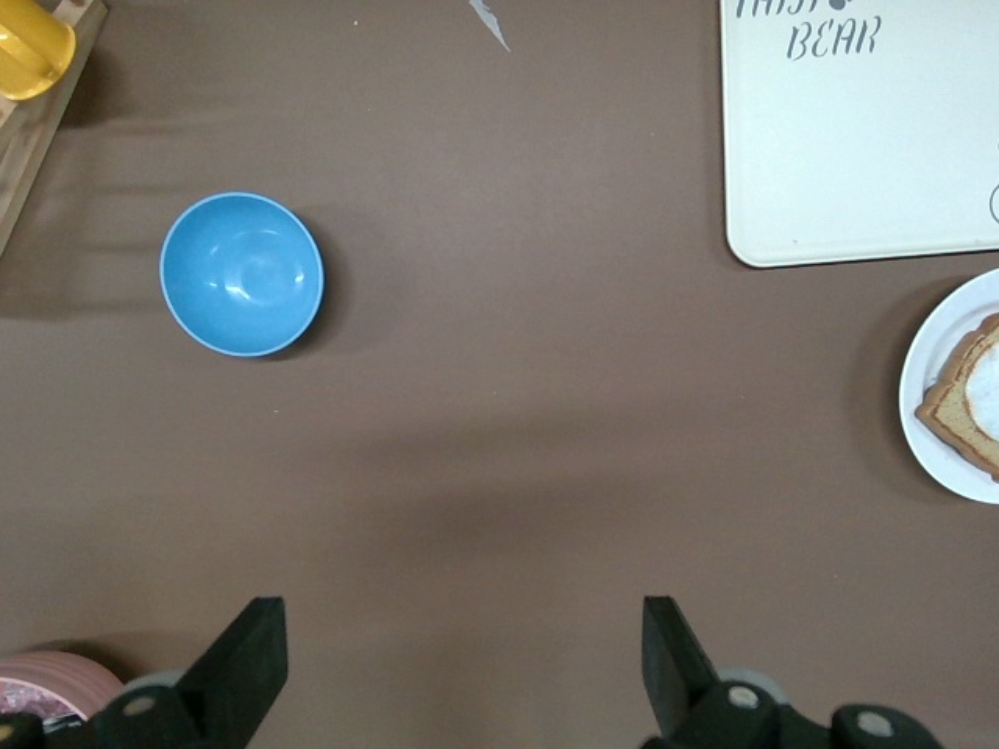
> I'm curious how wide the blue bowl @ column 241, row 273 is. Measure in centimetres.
12.9 cm
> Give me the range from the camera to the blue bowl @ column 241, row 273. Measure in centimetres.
53.5 cm
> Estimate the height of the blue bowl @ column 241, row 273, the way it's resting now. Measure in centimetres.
4.5 cm
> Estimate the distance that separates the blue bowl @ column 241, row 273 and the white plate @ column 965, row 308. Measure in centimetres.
64.6 cm
